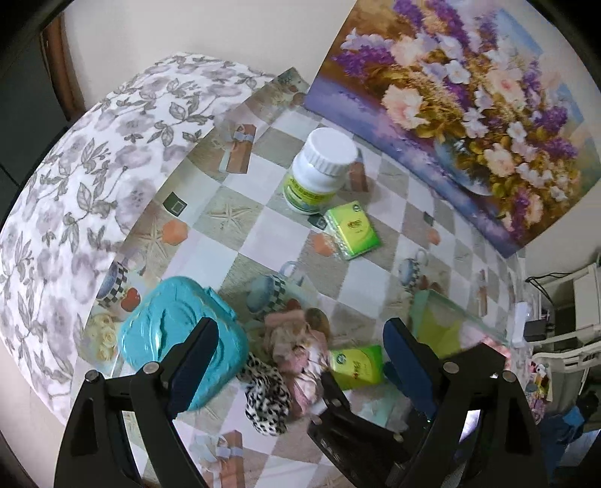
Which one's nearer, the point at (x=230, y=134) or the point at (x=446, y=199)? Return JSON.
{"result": "point at (x=230, y=134)"}
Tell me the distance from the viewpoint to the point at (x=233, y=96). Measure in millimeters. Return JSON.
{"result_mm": 316}
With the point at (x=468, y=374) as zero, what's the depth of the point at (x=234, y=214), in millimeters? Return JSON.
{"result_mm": 197}
